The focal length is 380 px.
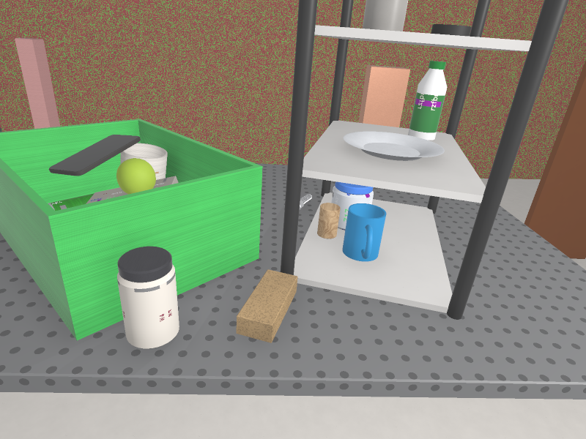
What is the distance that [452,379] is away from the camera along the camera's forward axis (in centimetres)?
45.4

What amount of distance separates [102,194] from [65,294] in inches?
10.31

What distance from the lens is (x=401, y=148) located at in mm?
660

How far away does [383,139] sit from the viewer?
0.698 m

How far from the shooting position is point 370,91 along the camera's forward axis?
8.901 ft

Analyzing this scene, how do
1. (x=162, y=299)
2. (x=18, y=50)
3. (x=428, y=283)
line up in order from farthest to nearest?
1. (x=18, y=50)
2. (x=428, y=283)
3. (x=162, y=299)

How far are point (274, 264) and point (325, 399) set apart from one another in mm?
1088

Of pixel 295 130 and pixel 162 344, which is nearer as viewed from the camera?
pixel 162 344

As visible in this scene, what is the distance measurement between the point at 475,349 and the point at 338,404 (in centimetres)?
114.5

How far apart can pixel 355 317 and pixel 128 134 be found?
2.023 ft

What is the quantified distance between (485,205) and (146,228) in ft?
1.422

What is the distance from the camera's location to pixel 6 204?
55.1 centimetres

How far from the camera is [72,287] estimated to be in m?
0.438

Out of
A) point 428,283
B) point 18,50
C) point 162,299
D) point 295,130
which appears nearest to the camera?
point 162,299

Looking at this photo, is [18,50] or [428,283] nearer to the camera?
[428,283]

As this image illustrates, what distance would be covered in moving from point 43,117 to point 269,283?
201.6cm

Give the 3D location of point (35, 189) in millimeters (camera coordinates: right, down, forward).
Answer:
(-493, -58, 725)

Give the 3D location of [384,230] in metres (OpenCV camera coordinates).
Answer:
(0.191, 0.022, 0.784)

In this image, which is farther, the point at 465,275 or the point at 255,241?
the point at 255,241

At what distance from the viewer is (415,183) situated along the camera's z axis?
0.511m

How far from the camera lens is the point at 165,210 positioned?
49.4 centimetres

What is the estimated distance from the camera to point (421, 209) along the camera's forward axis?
2.947 feet

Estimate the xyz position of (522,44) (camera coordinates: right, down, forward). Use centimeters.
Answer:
(24.9, -19.0, 41.1)
